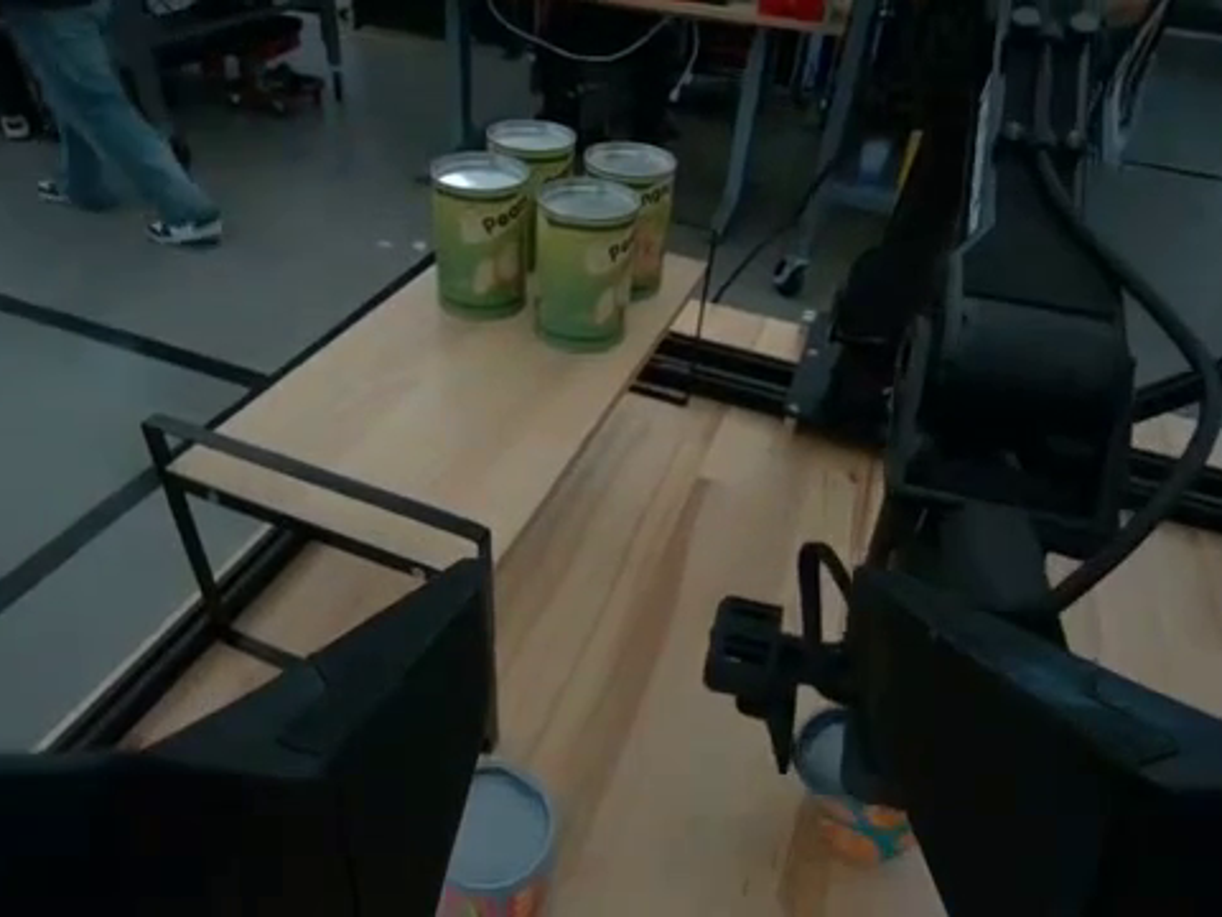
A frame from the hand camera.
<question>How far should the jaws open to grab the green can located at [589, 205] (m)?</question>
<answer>about 0.060 metres</answer>
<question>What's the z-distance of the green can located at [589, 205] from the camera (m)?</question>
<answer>about 0.530 metres</answer>
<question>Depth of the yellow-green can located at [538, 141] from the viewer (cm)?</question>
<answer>about 61.0 centimetres</answer>
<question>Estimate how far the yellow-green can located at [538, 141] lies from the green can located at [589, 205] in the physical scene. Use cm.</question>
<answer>about 11.5 centimetres</answer>
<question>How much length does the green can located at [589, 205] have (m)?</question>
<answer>about 0.112 metres</answer>
